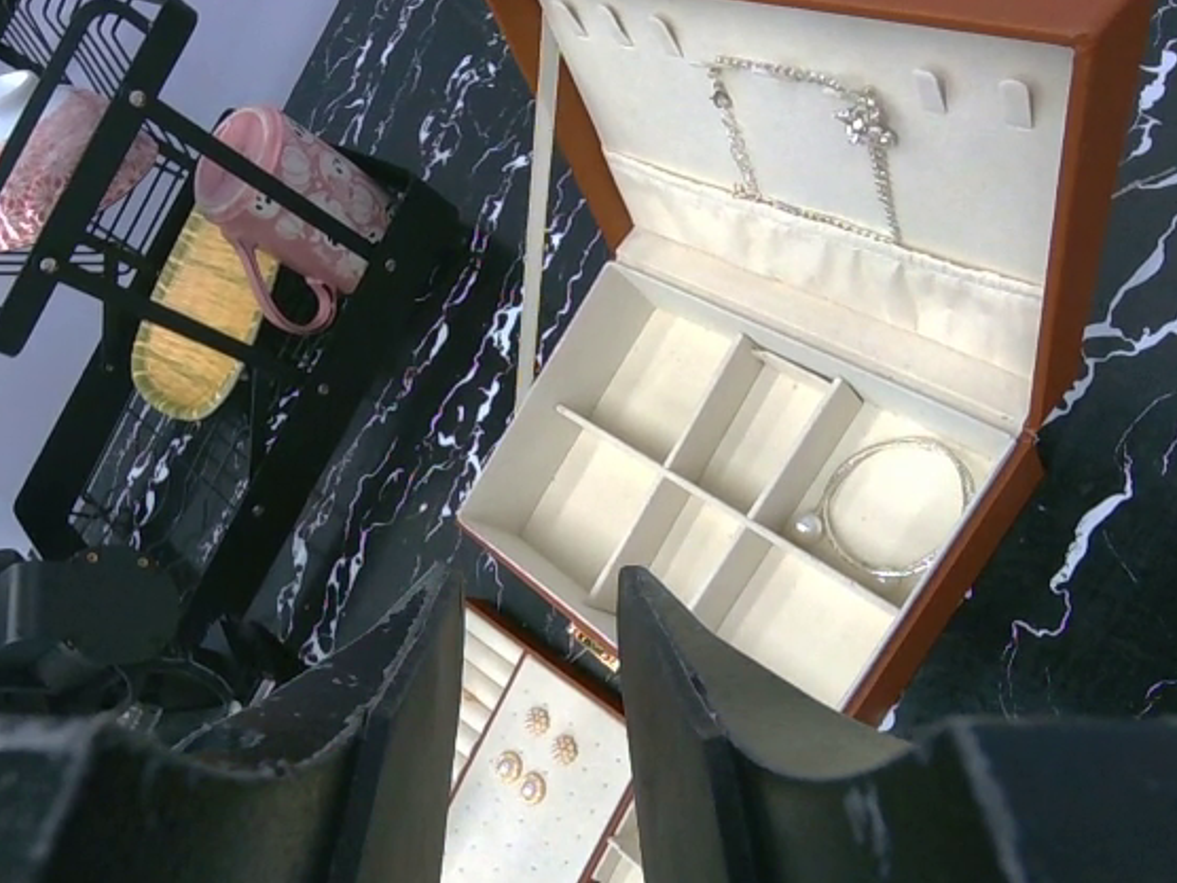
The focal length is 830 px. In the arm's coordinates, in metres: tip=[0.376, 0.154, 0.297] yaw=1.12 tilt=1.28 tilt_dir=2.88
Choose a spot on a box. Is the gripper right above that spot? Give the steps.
Box: pixel (843, 161)
Where the gripper would land: (880, 695)
Gap right in the image ≈ 0.044 m (measured in the arm's xy plane; from this camera angle, the point appears left of the landing spot)
Gap up in the image ≈ 0.171 m
Image right, in the arm's axes = (cos(yaw), sin(yaw)) = (cos(1.12), sin(1.12)) = (0.436, 0.900)
Image up, in the arm's axes = (-sin(yaw), cos(yaw)) = (-0.900, 0.436)
Move = gap right · image right + gap up · image up = 0.044 · (0.436, 0.900) + 0.171 · (-0.900, 0.436) = (-0.135, 0.114) m
New position = tip + move = (0.376, 0.154) + (-0.135, 0.114) = (0.241, 0.268) m
Length of the move = √((-0.135)² + 0.114²) = 0.177 m
Lined up (within 0.02 m)? 0.177 ≥ 0.02, so no
